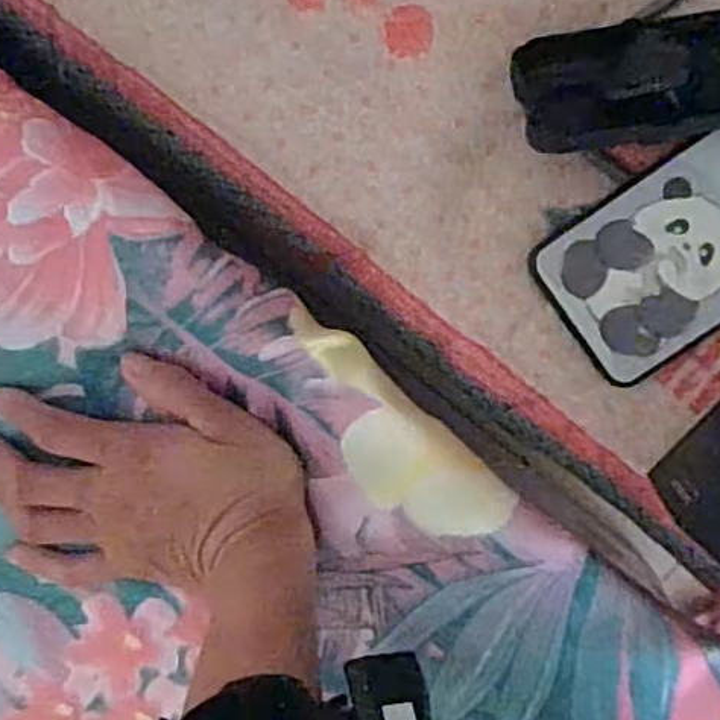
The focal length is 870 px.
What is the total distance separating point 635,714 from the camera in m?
0.408

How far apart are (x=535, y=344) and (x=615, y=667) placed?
151mm

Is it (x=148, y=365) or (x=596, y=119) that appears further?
(x=148, y=365)

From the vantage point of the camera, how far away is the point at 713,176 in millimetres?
383

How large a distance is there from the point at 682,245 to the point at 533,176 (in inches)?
2.85

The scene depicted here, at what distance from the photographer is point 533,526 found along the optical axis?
408 mm

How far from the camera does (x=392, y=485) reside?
42.0 centimetres

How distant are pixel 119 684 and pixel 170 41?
320mm

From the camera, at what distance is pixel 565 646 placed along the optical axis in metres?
0.410

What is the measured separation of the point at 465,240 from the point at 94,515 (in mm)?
219

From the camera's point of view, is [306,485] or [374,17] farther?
[306,485]

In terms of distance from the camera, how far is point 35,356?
410 mm

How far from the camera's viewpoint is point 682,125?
0.369 meters

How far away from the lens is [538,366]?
42.0 cm

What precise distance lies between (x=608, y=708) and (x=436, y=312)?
19.8cm

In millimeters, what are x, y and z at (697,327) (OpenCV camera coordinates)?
(152, -15, 395)

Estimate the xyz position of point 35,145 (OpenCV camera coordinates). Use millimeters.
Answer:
(-147, -98, 387)

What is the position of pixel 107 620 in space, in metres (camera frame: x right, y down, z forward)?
(-0.128, 0.131, 0.446)

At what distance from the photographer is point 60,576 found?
435mm

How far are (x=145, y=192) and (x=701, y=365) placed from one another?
0.269 meters
